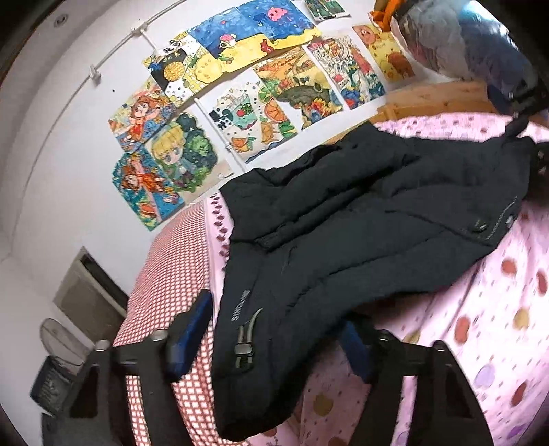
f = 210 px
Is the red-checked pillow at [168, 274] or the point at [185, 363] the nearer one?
The point at [185, 363].
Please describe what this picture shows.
A dark garment lies across a bed with a spotted pink sheet, beneath a white wall decorated with colourful pictures, while black gripper parts appear in the foreground.
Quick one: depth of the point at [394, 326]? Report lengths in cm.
13.8 centimetres.
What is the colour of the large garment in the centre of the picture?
The garment is black.
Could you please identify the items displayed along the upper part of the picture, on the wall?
Colourful illustrated pictures
